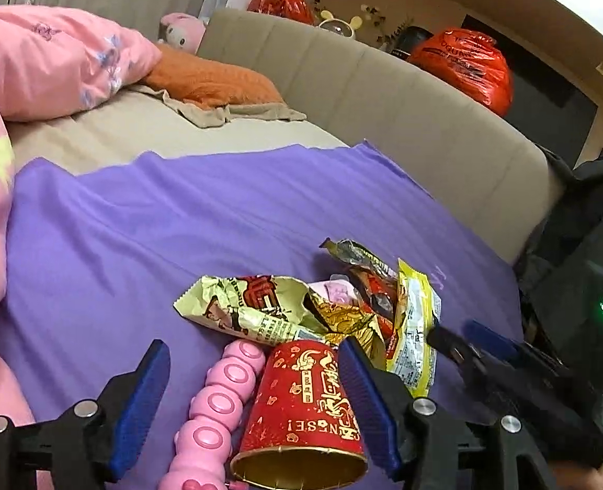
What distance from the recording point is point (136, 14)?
4.490 feet

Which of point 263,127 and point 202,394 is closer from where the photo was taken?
point 202,394

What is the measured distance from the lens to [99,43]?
0.429 metres

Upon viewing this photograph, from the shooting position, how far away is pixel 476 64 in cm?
78.6

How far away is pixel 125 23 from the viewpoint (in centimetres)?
135.7

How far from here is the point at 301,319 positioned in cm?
22.5

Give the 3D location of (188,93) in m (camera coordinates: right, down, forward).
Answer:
(-0.250, -0.357, 0.653)

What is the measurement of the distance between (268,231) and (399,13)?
1555 millimetres

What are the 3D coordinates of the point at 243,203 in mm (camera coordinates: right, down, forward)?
(-72, -53, 397)

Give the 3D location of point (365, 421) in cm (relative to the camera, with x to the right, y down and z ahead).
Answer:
(2.2, 5.4, 8.8)

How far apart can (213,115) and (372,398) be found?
676 mm

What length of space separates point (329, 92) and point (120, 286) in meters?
0.951

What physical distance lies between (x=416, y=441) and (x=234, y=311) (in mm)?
166

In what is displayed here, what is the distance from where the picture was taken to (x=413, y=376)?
0.743 ft

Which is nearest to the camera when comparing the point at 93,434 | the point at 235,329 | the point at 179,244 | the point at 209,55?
the point at 93,434

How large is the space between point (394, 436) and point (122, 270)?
9.11 inches

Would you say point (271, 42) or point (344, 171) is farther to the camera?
point (271, 42)

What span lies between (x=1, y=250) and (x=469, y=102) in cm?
103.4

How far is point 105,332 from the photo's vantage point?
0.182 metres

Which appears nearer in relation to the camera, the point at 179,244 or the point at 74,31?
the point at 179,244

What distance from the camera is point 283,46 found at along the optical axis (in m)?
1.006

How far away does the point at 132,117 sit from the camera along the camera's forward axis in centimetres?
50.5

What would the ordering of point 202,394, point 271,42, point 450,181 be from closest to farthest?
1. point 202,394
2. point 450,181
3. point 271,42
